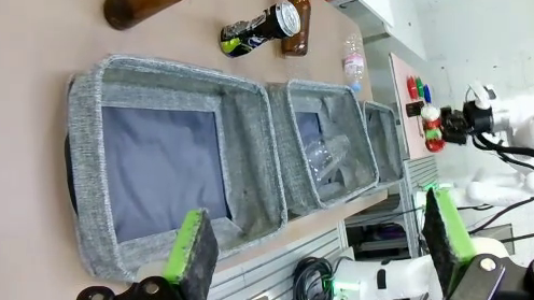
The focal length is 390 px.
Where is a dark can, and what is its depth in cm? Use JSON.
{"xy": [279, 20], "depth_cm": 56.7}
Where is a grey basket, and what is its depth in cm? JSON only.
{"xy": [126, 82], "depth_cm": 42.8}
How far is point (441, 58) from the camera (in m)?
3.480
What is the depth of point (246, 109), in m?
0.574
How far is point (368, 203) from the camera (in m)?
1.054
